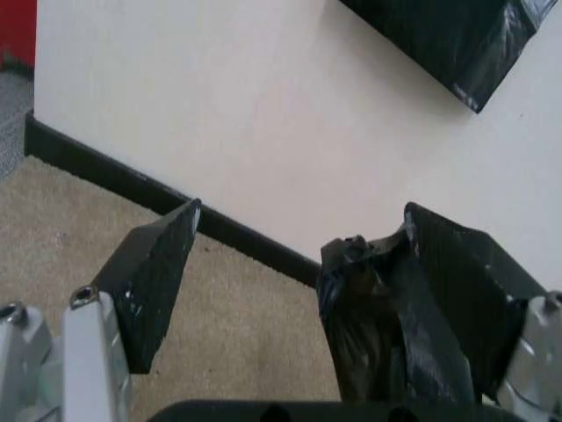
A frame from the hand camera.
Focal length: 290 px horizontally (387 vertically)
> What is the depth value of the surface at (359, 145) (m)? Digits only.
0.521
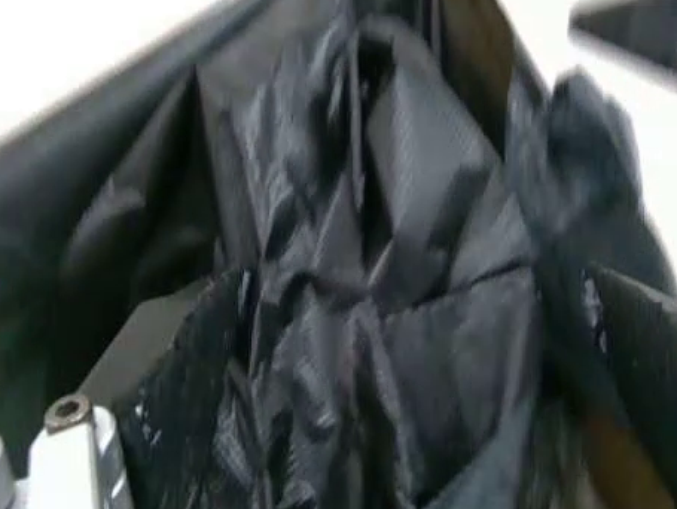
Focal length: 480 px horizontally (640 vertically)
> What is the depth value of the surface at (165, 113) (m)? Digits only.
0.183
